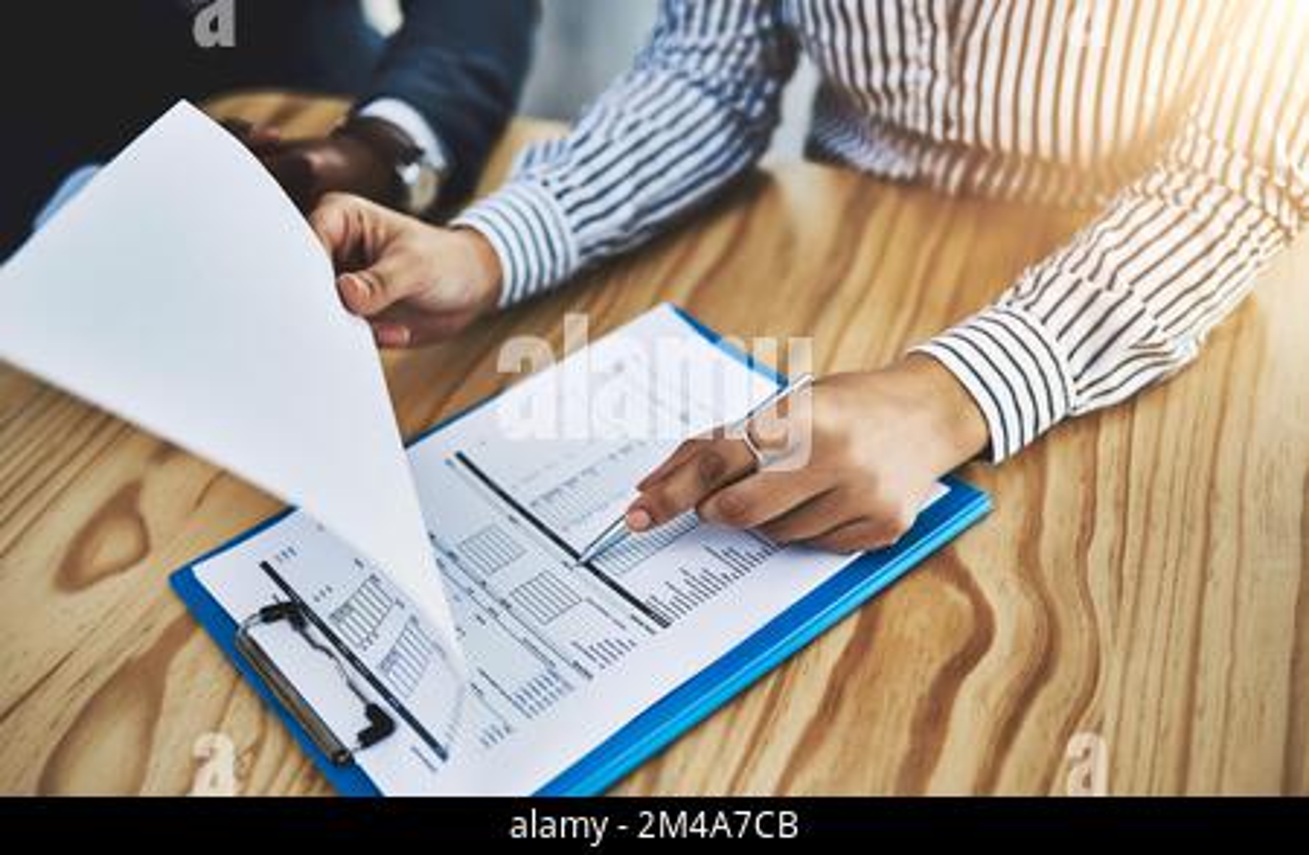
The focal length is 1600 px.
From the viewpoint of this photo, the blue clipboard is 61.2 centimetres away.
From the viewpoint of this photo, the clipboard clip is 62.2 centimetres away.
